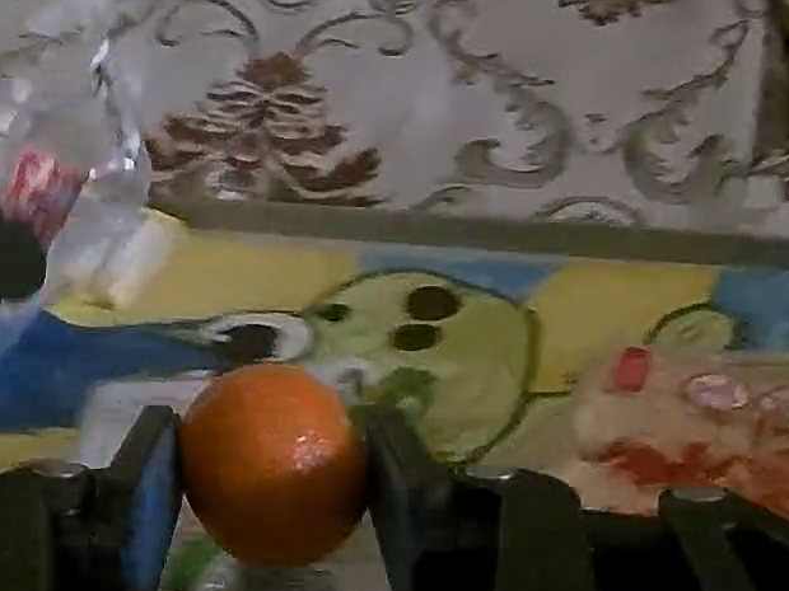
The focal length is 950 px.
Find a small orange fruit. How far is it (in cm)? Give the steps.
Position in the image: (274, 460)
Edge pixels: (194, 509), (351, 423)
Size in pixels = sqrt((351 - 194)^2 + (509 - 423)^2) = 179 px
True size: about 2.5 cm
Depth = focal length * true size / size in pixels = 950 * 2.5 / 179 = 13.3 cm
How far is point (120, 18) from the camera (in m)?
0.622
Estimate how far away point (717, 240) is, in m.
0.355
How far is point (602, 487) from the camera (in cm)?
17.6
